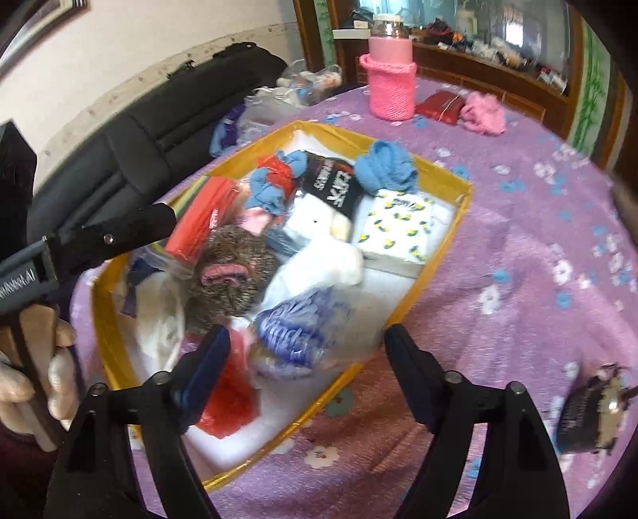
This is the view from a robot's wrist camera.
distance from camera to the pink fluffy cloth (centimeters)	28.2
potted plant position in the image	Not in the image
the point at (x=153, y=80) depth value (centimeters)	79.7
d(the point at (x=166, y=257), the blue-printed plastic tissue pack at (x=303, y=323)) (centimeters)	11.2
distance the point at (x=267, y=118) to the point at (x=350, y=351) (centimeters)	96.9
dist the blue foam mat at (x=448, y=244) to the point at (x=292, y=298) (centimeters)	Not visible
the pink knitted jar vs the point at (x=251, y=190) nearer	point at (x=251, y=190)
